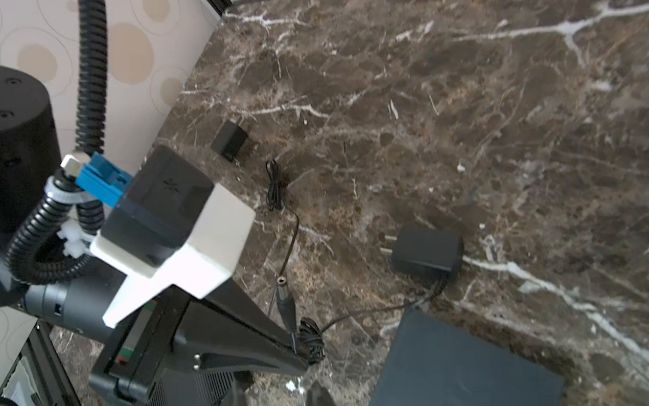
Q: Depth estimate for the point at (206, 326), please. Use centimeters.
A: 16.9 centimeters
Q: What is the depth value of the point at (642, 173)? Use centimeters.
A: 27.9 centimeters
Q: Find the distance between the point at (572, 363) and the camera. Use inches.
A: 9.9 inches
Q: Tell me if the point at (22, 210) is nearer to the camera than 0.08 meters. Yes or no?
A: No
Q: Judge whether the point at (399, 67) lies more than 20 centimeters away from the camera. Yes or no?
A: Yes
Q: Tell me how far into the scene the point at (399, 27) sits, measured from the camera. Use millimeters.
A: 449 millimeters
